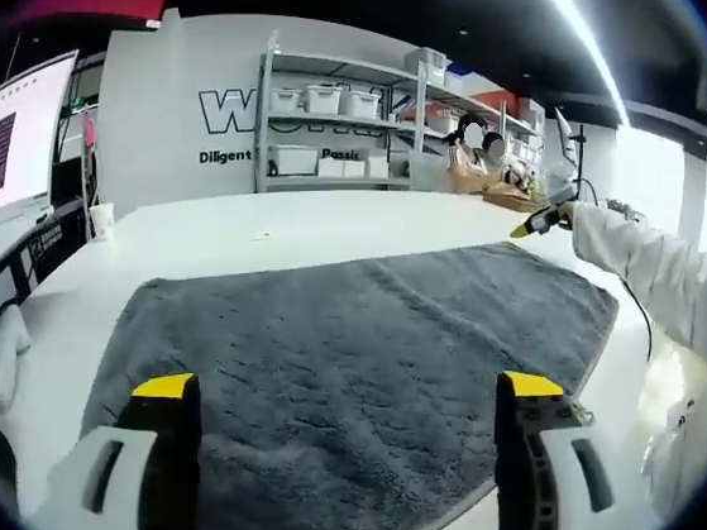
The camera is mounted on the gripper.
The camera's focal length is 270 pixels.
Report the depth value at the point at column 421, row 259. A rough figure will do.
Answer:
0.42 metres
What's the depth to the white table at pixel column 252, row 229? A rough figure will do.
Answer:
0.54 metres
What's the z-distance of the dark grey towel at pixel column 366, row 349 from the camera? A rough figure will do.
Answer:
0.22 metres
Find the depth of the point at column 326, row 282. A rough figure will do.
Answer:
0.33 metres
I want the one farther from the camera, the point at column 314, row 415 or the point at column 497, row 120.
Answer:
The point at column 497, row 120
